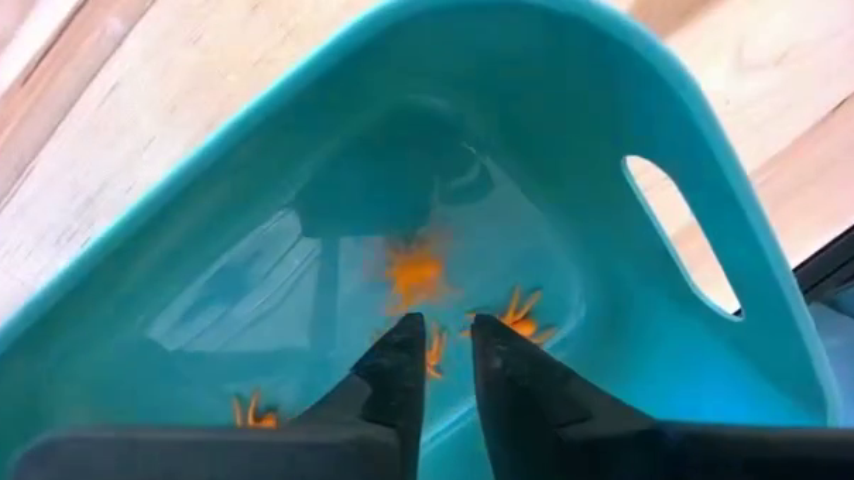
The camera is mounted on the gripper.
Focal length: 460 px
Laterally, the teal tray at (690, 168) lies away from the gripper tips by 4 cm to the right.
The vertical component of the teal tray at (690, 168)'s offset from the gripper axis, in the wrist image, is 4 cm up.
